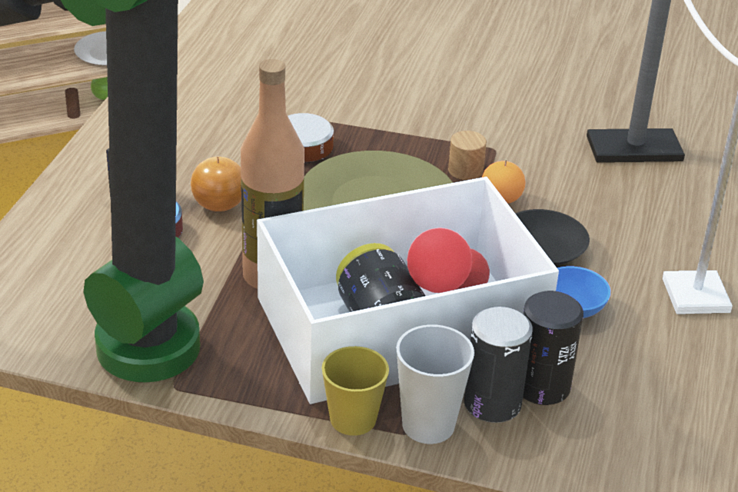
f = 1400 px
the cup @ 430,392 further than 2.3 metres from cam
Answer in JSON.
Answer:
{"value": false}
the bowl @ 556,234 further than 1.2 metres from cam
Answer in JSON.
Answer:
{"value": true}
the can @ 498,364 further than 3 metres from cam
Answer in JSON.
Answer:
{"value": false}
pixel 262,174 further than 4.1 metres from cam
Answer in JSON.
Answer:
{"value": false}
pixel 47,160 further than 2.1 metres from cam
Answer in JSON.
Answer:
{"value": true}
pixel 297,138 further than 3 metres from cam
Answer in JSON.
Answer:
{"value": false}
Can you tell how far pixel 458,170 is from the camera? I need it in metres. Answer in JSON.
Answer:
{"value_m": 2.0}
